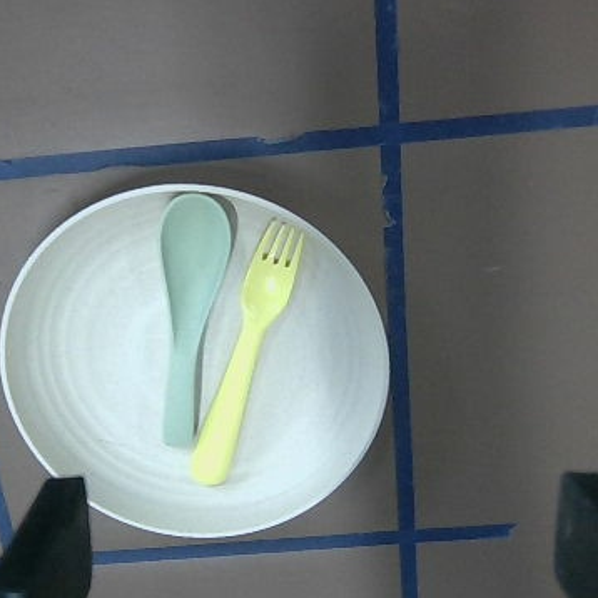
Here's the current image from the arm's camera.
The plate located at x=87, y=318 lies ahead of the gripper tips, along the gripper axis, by 0.249 m.
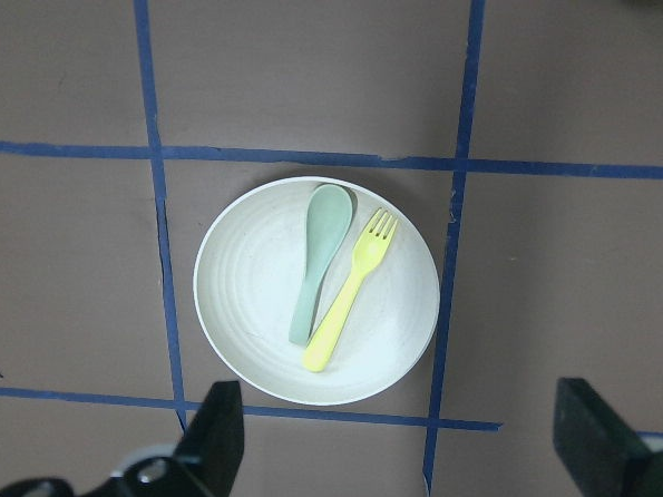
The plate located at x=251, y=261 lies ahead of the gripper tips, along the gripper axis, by 0.273 m.
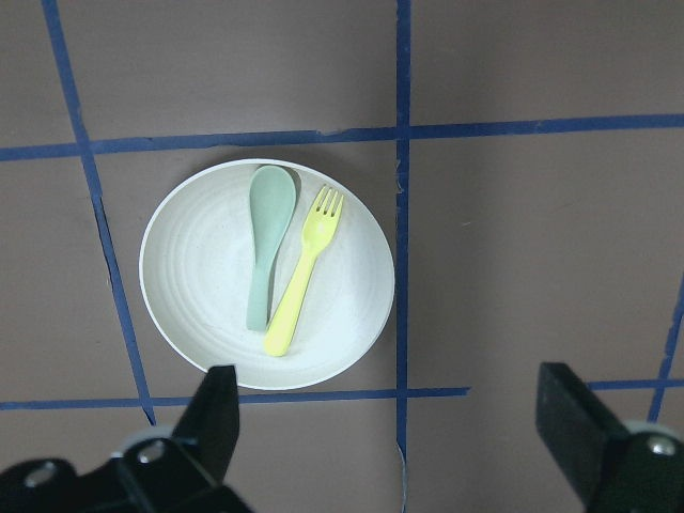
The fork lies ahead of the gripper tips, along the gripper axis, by 0.231 m.
